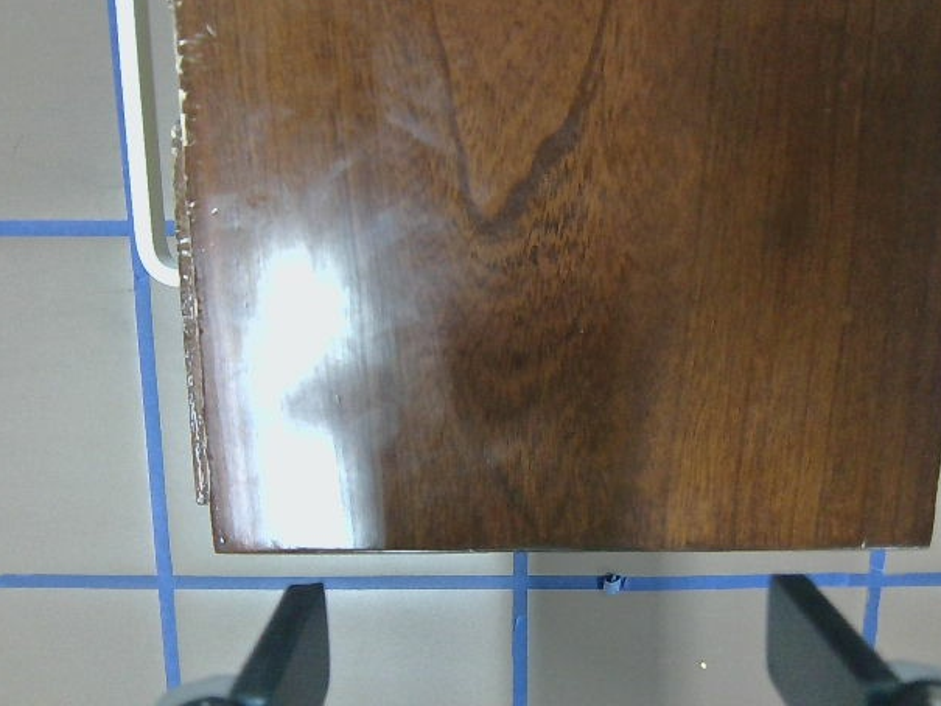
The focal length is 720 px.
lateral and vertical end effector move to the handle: left: 15 centimetres and up: 7 centimetres
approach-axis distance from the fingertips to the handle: 14 centimetres
